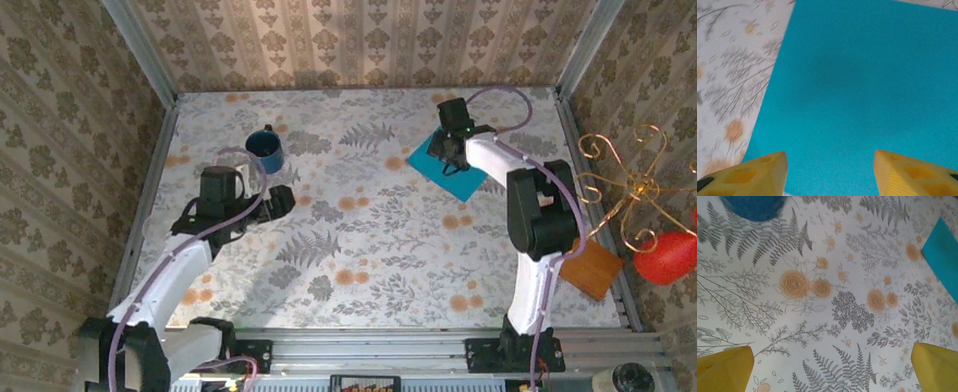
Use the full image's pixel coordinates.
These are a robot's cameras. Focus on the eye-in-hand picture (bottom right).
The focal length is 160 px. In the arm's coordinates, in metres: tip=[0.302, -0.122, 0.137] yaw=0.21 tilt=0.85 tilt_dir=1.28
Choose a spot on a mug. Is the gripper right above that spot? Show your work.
Mug: pixel (753, 206)
Spot straight below the gripper: (785, 345)
Offset right in the picture ≈ -0.053 m
Offset up in the picture ≈ 0.153 m
Picture right, in the arm's axes = (cos(yaw), sin(yaw)) = (cos(0.21), sin(0.21)) = (0.978, 0.208)
Picture up, in the arm's axes = (-sin(yaw), cos(yaw)) = (-0.208, 0.978)
Move = offset right * picture right + offset up * picture up = -0.053 * (0.978, 0.208) + 0.153 * (-0.208, 0.978) = (-0.084, 0.139) m
New position = tip + move = (0.302, -0.122) + (-0.084, 0.139) = (0.218, 0.017) m
Distance to move = sqrt((-0.084)^2 + 0.139^2) = 0.162 m
Lined up (within 0.02 m)? 0.162 >= 0.02, so no
